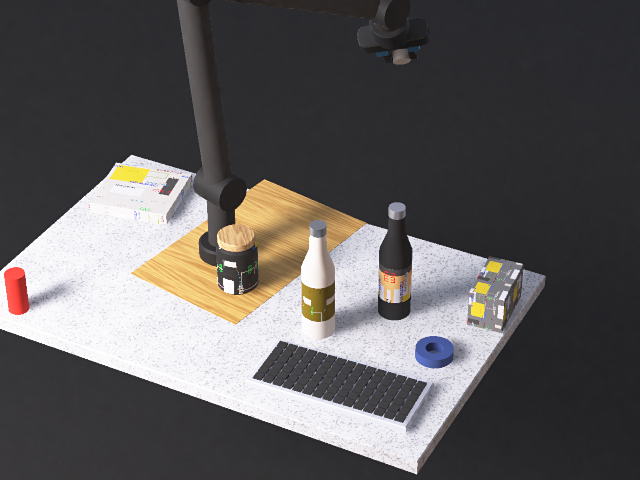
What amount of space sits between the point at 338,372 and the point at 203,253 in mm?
425

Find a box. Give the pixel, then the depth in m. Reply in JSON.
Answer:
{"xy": [140, 193], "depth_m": 3.389}

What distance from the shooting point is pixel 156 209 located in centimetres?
334.2

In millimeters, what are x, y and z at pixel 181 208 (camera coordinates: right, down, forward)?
(-278, -63, 3388)

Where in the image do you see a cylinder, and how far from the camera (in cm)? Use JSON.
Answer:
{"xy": [16, 290], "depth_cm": 307.4}

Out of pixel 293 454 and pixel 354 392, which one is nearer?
pixel 354 392

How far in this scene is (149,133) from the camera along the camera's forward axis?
483.1 centimetres

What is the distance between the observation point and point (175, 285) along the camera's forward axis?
3177mm

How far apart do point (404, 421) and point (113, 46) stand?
2.686 m

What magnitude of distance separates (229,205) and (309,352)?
1.126 ft

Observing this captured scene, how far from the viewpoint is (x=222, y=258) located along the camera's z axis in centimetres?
310.8

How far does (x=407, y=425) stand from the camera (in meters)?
2.838

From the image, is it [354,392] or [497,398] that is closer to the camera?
[354,392]

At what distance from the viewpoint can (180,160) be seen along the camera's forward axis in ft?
15.468

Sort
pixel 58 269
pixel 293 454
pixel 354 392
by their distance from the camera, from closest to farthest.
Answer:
pixel 354 392
pixel 58 269
pixel 293 454

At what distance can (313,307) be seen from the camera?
300.6cm

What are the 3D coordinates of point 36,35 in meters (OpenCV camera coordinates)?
(-0.891, -0.643, 5.306)

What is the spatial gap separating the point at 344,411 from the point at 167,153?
6.573 ft

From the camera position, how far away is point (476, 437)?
3780 mm
